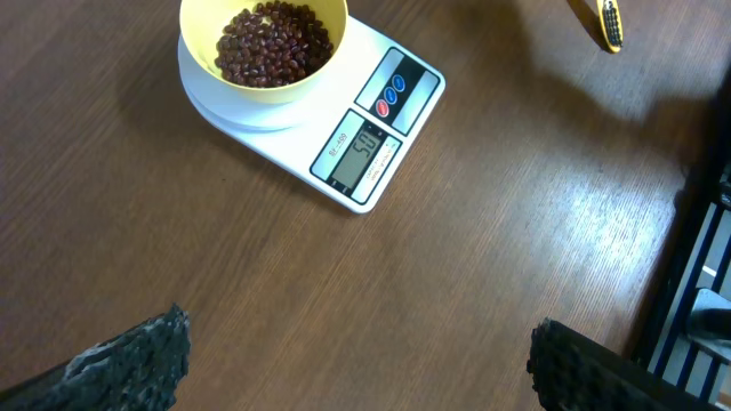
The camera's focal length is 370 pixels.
| distance between the surface at <658, 251> and the surface at <520, 185> | 5.6 inches. |
| distance camera to the surface at <89, 55> | 13.4 inches. |
| the surface at <175, 228> distance from the surface at <505, 130> | 12.3 inches. |
| farther of the surface at <648, 49> and the surface at <175, 228> | The surface at <648, 49>. |
